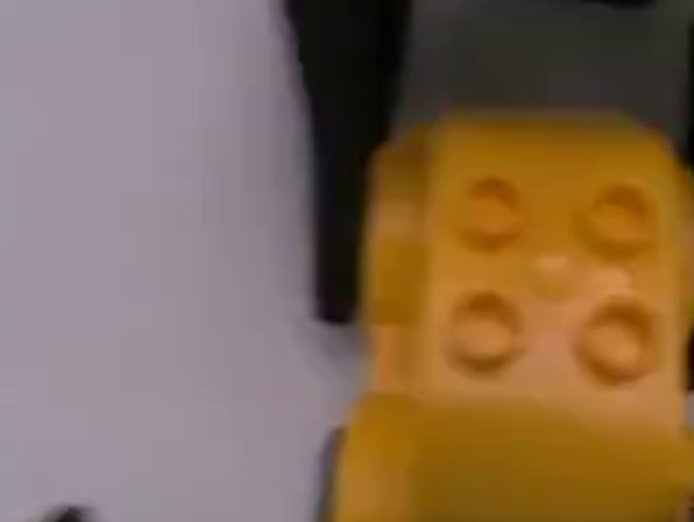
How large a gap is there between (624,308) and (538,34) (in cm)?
10.7

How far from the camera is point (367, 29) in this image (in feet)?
0.438

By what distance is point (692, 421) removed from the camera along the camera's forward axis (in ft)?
0.526

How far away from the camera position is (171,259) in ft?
0.600

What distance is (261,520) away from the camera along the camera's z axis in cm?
15.9

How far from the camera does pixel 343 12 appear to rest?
13.3cm

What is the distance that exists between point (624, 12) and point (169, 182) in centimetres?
11.4

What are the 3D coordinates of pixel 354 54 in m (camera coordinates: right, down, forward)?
(0.001, -0.033, 0.135)

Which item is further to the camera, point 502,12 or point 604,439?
point 502,12

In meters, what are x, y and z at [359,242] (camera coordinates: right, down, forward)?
(0.002, -0.003, 0.148)

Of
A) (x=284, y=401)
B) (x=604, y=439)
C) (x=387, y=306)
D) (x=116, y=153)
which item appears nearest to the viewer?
(x=604, y=439)

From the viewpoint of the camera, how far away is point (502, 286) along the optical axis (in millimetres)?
116

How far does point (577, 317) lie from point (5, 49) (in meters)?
0.160

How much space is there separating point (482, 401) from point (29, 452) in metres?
0.097

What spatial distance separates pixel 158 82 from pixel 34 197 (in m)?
0.039

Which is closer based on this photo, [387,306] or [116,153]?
[387,306]

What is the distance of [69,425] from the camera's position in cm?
16.9

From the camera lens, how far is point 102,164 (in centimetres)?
19.4

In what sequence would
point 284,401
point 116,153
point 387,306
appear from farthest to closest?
point 116,153 > point 284,401 > point 387,306

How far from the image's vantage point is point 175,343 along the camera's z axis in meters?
0.175

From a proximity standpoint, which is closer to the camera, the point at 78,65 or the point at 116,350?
the point at 116,350

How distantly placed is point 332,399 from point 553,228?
2.63 inches

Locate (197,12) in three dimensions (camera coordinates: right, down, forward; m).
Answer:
(-0.036, -0.061, 0.211)
